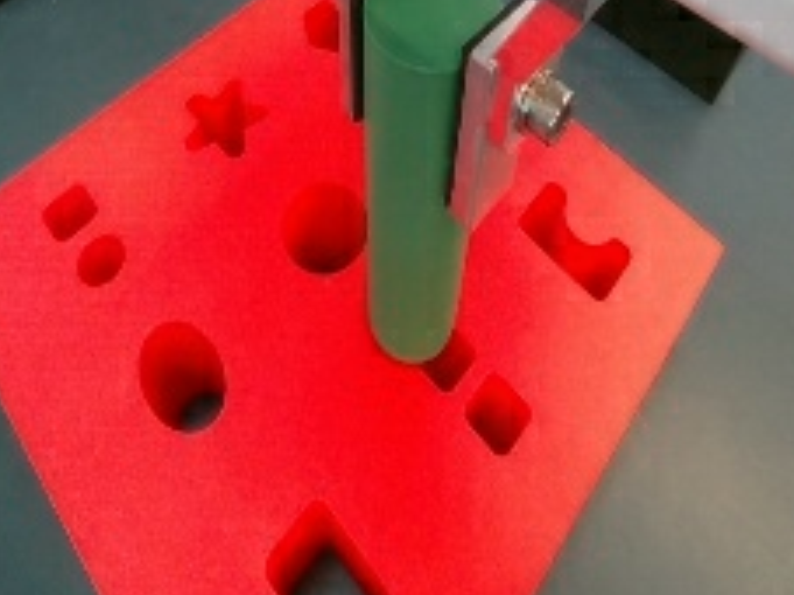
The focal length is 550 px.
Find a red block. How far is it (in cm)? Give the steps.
Pixel: (162, 309)
Edge pixels: (9, 185), (567, 533)
Size in pixels = sqrt((567 - 9)^2 + (533 - 185)^2) = 658 px
Physical size: about 23.6 cm
Distance from the camera = focal length * physical size / size in pixels = 550 * 23.6 / 658 = 19.7 cm
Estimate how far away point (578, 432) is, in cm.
18.6
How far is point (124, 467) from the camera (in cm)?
17.6
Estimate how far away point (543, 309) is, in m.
0.206
